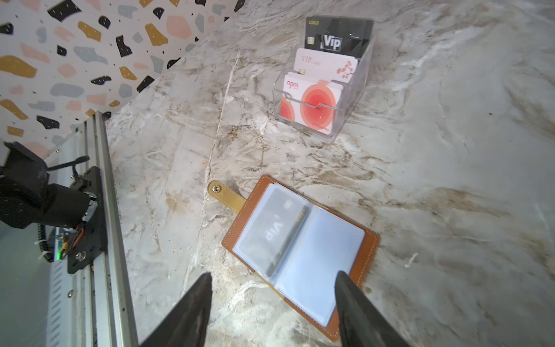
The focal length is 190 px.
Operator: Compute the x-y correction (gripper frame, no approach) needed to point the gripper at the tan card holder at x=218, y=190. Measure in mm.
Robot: left: 73, then down: 56
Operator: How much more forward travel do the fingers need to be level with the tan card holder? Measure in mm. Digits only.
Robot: 168
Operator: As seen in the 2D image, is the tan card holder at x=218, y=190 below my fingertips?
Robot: no
